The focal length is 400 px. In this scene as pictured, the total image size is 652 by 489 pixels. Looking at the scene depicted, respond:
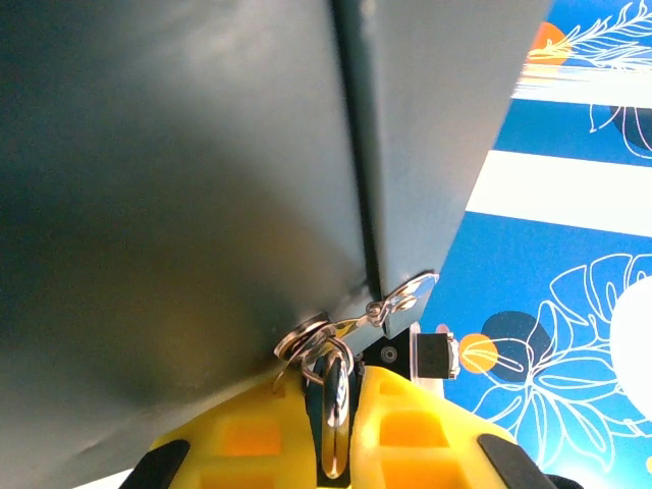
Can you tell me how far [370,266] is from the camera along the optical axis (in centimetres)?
7.3

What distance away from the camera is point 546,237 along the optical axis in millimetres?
647

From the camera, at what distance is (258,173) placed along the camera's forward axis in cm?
4.1

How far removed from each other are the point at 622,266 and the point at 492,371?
0.261 m

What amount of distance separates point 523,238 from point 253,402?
0.669 meters

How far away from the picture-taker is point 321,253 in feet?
0.197

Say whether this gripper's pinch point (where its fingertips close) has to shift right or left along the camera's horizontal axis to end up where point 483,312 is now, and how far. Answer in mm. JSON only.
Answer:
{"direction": "right", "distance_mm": 252}

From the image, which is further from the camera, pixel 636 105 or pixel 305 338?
pixel 636 105

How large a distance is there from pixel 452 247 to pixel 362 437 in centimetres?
64.3

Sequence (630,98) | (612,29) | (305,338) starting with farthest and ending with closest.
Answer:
1. (630,98)
2. (612,29)
3. (305,338)

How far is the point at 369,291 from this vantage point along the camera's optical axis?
0.081 m

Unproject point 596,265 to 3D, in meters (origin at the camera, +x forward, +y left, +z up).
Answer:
(0.627, -0.426, -0.037)

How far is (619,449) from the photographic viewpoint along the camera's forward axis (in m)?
0.582

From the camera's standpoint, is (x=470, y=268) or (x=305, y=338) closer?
(x=305, y=338)

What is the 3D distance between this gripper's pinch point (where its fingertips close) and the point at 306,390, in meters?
0.015

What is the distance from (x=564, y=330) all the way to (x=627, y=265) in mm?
140

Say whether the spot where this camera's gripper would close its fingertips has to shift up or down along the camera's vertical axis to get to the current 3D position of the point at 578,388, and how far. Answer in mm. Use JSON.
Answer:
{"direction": "down", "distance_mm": 189}

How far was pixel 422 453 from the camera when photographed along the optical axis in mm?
59

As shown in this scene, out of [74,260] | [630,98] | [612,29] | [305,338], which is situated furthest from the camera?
[630,98]

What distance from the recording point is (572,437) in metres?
0.595

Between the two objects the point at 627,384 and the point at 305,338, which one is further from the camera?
the point at 627,384

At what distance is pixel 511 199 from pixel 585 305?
7.88 inches

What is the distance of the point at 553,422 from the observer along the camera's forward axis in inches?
23.74

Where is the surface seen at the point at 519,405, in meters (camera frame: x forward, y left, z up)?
(0.616, -0.298, -0.254)

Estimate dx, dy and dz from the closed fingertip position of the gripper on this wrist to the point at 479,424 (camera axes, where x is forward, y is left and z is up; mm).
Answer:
(-27, -24, 4)

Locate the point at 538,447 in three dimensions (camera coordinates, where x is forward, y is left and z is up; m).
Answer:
(0.601, -0.321, -0.312)
